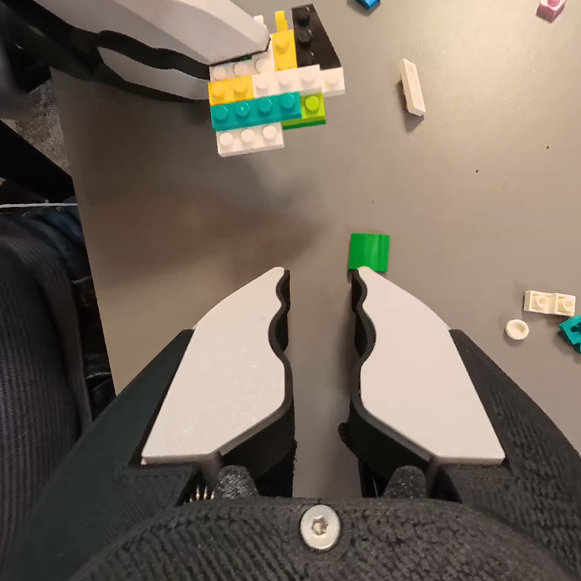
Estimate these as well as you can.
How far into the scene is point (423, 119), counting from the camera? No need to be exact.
about 6 inches
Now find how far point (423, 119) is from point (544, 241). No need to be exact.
about 3 inches
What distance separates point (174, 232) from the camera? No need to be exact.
about 7 inches
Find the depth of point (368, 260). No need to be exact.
about 6 inches
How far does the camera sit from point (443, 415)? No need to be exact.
about 3 inches
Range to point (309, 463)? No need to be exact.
about 6 inches
